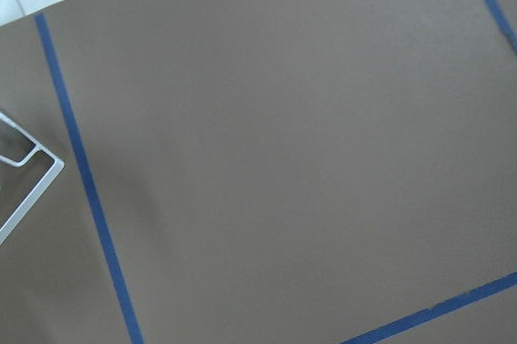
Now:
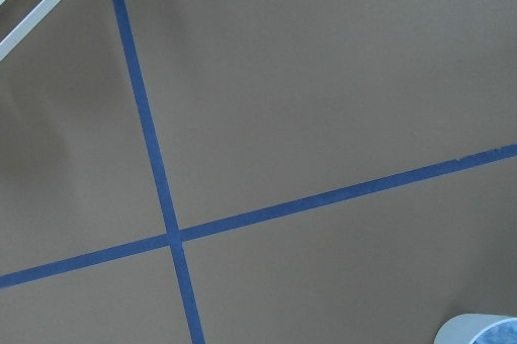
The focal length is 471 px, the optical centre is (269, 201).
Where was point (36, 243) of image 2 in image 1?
out of view
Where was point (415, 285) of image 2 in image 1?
out of view
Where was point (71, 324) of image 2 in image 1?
out of view
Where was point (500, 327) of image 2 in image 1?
out of view
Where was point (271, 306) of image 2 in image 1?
out of view
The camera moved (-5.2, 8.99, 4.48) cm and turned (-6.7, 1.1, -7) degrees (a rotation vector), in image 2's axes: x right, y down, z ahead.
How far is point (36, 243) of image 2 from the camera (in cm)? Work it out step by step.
Match in image 1: out of view, so can't triangulate
Estimated depth: about 38.1 cm
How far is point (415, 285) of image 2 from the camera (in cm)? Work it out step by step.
Match in image 1: out of view, so can't triangulate
Estimated depth: about 36.8 cm
